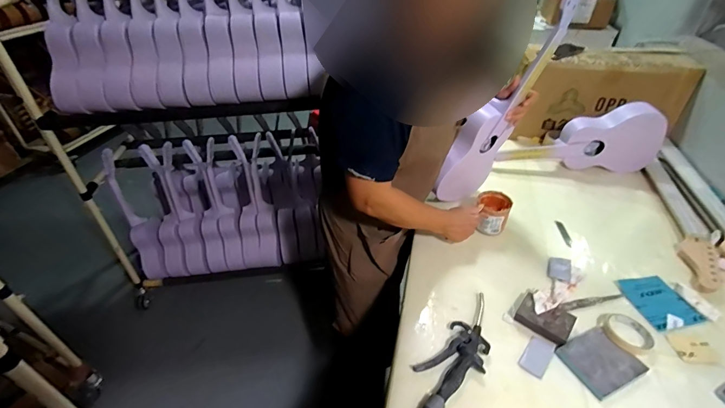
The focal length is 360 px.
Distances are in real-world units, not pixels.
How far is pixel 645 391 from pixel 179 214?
1.586m

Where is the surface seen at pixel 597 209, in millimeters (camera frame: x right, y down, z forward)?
(657, 14, 1018)

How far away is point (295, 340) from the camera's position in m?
1.567

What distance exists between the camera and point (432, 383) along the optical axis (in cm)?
63.7

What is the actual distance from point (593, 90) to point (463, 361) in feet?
3.273

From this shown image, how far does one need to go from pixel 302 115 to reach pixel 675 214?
4.365ft

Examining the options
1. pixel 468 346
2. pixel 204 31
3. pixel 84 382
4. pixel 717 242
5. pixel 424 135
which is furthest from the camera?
pixel 84 382

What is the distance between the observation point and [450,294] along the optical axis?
78.8 centimetres

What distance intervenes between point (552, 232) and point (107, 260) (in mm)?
1966

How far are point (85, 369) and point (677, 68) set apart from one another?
7.029ft

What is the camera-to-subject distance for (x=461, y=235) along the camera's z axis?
2.852 ft

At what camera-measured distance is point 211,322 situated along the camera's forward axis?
1.603m

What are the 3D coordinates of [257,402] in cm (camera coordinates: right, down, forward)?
(-38.2, 71.9, 132.1)

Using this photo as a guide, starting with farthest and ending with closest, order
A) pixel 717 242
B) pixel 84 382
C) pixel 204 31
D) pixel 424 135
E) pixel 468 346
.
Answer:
pixel 84 382, pixel 204 31, pixel 717 242, pixel 424 135, pixel 468 346

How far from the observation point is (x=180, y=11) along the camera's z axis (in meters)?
1.099

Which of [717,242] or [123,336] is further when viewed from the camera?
[123,336]

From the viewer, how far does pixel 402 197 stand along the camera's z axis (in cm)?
75.1

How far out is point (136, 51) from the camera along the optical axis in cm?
109.4

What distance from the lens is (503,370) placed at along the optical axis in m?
0.651

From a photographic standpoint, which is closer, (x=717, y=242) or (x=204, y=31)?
(x=717, y=242)

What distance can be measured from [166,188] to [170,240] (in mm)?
222

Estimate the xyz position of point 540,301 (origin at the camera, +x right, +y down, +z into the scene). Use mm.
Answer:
(359, 196, 735)

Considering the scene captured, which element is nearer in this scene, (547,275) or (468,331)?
(468,331)
